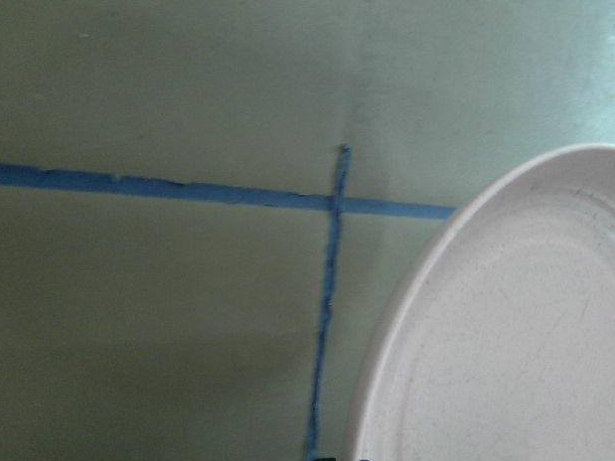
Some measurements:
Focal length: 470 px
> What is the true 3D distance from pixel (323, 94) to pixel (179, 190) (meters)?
0.104 m
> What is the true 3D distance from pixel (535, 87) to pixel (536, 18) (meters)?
0.053 m
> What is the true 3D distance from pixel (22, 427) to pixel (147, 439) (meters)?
0.060 m
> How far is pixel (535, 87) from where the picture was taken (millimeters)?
375 mm
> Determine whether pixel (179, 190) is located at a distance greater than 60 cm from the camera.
no
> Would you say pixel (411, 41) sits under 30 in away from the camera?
yes
